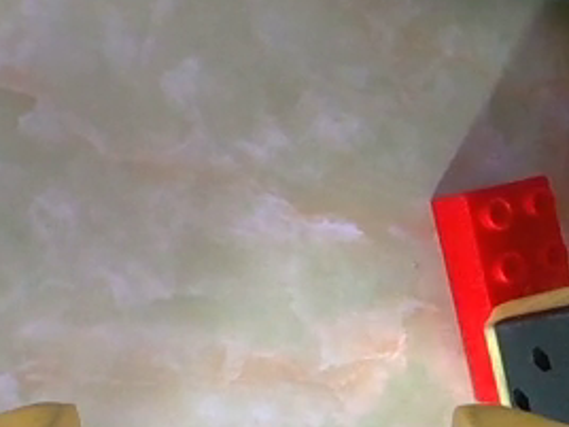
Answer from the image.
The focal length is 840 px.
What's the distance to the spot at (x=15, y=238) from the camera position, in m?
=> It's about 0.216m away.
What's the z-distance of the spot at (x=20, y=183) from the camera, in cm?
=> Maybe 21.8cm.
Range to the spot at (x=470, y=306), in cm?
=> Estimated at 25.4cm.
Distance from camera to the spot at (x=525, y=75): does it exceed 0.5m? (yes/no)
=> No.
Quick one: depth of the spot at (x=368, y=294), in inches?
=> The depth is 10.0in.
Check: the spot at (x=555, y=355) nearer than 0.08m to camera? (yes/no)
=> No.
